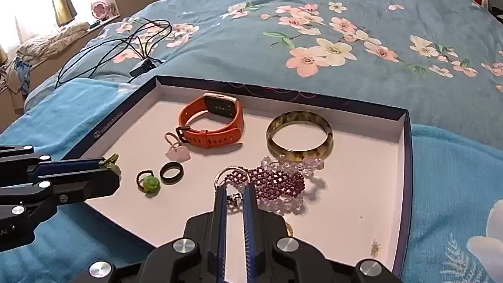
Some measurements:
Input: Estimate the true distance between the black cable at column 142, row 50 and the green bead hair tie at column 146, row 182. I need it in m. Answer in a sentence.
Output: A straight line from the black cable at column 142, row 50 to the green bead hair tie at column 146, row 182 would be 0.686 metres long.
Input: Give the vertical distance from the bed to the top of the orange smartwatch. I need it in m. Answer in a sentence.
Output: Measured up from the bed, the highest point of the orange smartwatch is at 0.020 metres.
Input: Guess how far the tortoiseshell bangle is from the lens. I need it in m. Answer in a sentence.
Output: Measured from the camera, the tortoiseshell bangle is 0.222 metres away.
